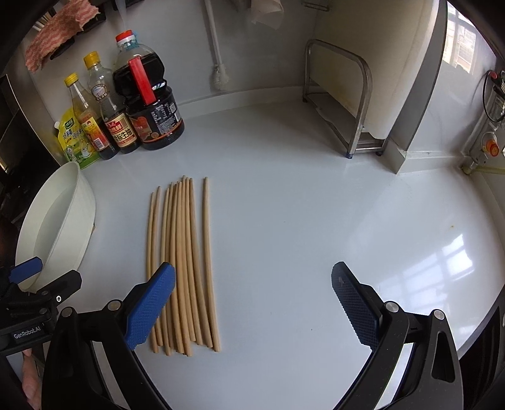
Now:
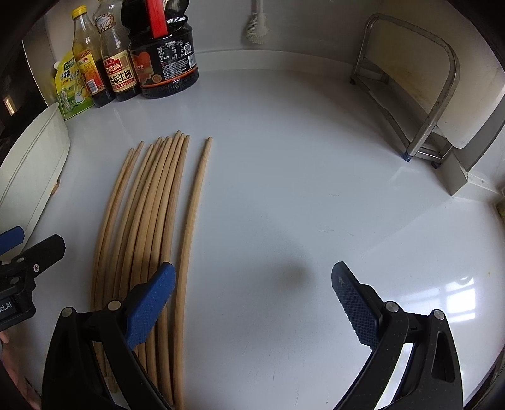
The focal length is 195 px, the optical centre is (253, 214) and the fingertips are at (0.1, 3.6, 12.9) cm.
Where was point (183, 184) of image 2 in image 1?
[197, 218]
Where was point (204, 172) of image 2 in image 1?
[208, 205]
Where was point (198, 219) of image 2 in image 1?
[211, 245]
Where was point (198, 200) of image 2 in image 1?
[208, 230]
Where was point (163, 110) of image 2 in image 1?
[164, 159]
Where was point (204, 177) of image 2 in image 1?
[209, 209]
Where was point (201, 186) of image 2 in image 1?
[208, 218]
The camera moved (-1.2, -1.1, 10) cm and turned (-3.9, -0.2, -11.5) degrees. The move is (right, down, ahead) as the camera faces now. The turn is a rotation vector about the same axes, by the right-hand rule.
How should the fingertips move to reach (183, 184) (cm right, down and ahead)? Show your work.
In image 1: (197, 218)
Lens distortion: too large to triangulate
Depth by eye ≈ 15.7 cm
Right of the camera ≈ -6.0 cm
Down from the camera ≈ -2.6 cm
From the fingertips = (right, down, depth) - fingertips = (-6.0, -2.6, 15.7) - (0.1, 3.6, 12.9) = (-6.1, -6.2, 2.8) cm
Is that point where the fingertips would close? no
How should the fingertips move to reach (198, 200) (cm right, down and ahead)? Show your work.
In image 1: (208, 230)
Lens distortion: too large to triangulate
Depth by eye ≈ 14.6 cm
Right of the camera ≈ -4.3 cm
Down from the camera ≈ -1.1 cm
From the fingertips = (right, down, depth) - fingertips = (-4.3, -1.1, 14.6) - (0.1, 3.6, 12.9) = (-4.4, -4.7, 1.7) cm
Is that point where the fingertips would close? no
